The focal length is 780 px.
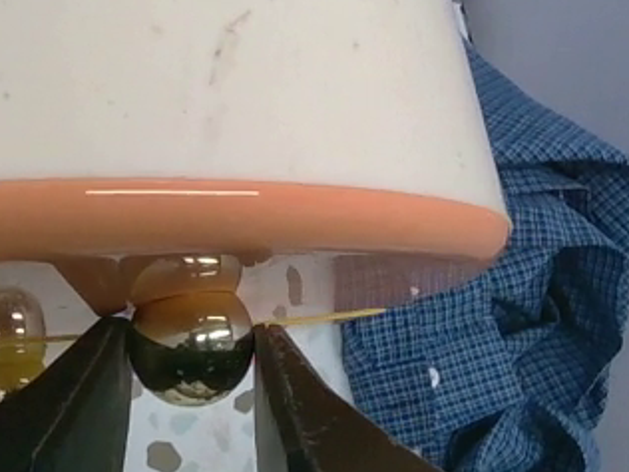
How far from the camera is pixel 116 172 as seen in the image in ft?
0.280

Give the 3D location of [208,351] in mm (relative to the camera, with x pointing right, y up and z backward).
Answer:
(-18, -19, -131)

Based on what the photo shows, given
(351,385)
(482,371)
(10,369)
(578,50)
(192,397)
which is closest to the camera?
(192,397)

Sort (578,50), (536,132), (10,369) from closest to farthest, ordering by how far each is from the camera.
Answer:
(10,369), (536,132), (578,50)

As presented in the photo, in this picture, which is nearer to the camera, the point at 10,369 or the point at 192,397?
the point at 192,397

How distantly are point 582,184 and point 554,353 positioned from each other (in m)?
0.126

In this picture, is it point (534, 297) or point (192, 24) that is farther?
point (534, 297)

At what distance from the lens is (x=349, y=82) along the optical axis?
0.112m

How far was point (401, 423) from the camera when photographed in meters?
0.462

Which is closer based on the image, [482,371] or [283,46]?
[283,46]

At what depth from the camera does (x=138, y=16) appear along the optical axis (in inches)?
3.63

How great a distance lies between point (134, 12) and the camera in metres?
0.092

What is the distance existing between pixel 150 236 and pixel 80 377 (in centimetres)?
3.0

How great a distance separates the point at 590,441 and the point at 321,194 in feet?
1.639

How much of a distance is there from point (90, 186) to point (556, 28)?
27.79 inches

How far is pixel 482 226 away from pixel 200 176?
62mm

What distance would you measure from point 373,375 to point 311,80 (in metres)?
0.381

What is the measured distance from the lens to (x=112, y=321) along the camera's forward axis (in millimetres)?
135

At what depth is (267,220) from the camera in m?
0.098

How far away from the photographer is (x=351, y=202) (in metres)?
0.107

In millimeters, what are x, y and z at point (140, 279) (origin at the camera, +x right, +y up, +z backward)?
(-28, -7, -124)

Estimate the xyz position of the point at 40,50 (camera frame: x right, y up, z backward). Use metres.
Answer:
(-0.031, 0.021, -0.085)

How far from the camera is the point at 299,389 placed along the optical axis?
4.18 inches
